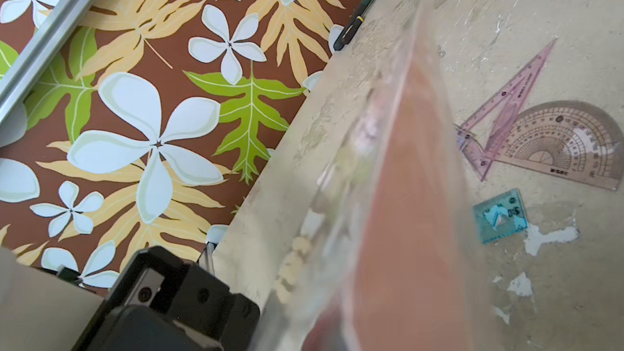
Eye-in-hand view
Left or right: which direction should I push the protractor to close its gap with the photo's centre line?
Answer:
left
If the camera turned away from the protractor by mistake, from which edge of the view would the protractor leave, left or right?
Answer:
right
